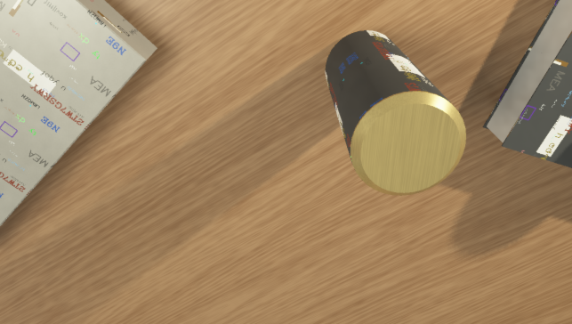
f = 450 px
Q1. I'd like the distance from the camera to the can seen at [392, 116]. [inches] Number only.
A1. 7.8

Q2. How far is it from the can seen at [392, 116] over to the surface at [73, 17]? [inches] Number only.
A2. 7.9

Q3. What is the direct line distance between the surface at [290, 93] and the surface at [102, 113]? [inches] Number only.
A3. 5.5

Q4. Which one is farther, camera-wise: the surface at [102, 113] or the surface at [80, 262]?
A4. surface at [80, 262]

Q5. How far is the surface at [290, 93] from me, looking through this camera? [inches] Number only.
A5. 13.1

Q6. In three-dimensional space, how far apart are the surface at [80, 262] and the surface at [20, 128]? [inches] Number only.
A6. 5.8

